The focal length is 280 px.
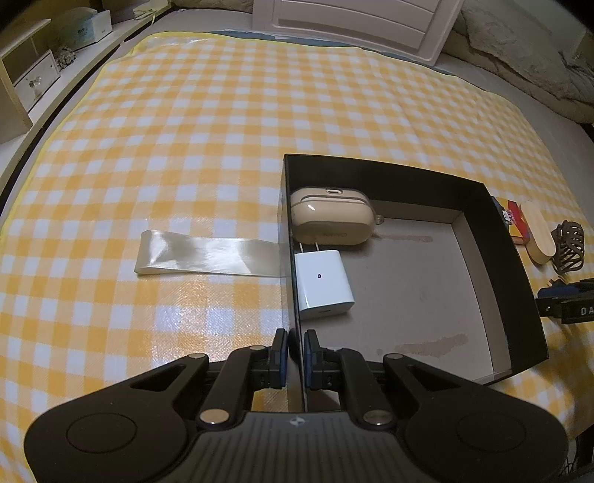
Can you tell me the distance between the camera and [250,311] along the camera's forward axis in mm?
202

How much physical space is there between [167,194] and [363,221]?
0.177m

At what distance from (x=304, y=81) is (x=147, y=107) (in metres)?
0.240

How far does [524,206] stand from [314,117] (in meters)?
0.325

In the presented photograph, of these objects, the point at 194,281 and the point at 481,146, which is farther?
the point at 481,146

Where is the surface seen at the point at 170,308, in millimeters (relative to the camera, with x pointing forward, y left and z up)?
(190, 93, -28)

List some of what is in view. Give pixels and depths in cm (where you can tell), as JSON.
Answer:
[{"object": "white charger", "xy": [323, 286], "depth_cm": 19.1}, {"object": "black box", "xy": [472, 189], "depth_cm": 22.9}, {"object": "wooden oval block", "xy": [540, 237]}, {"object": "card box", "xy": [514, 219], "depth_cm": 28.1}, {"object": "beige earbud case", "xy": [330, 219], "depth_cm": 20.6}, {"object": "yellow checked cloth", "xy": [186, 122], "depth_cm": 27.9}]

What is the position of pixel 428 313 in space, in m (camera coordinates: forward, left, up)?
(0.223, -0.117, -0.037)

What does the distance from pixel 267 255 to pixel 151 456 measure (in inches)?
7.46

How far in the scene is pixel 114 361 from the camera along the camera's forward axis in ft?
0.537

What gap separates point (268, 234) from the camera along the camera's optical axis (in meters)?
0.232

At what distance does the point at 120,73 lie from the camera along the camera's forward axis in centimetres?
30.0

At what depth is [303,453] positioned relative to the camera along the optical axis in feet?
0.159

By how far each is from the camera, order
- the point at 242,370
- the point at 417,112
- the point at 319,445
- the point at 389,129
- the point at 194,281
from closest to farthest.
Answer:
the point at 319,445 < the point at 242,370 < the point at 194,281 < the point at 389,129 < the point at 417,112

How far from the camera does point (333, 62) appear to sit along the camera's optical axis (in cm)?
40.4

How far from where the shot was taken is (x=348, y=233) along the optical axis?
0.218 m

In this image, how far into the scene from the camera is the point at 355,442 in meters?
0.051

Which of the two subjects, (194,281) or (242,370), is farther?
(194,281)
